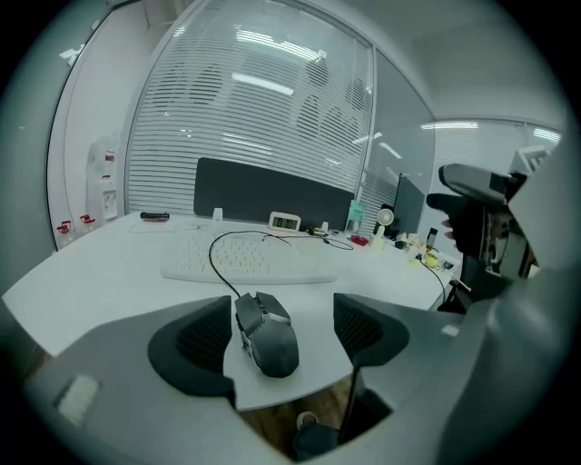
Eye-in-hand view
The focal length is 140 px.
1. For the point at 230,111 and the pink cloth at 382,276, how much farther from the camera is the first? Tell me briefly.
There isn't a pink cloth in this view.
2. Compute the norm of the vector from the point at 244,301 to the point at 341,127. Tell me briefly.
The point at 244,301 and the point at 341,127 are 92.5 cm apart.
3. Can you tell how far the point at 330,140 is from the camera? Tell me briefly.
The estimated depth of the point at 330,140 from the camera is 65.9 cm.
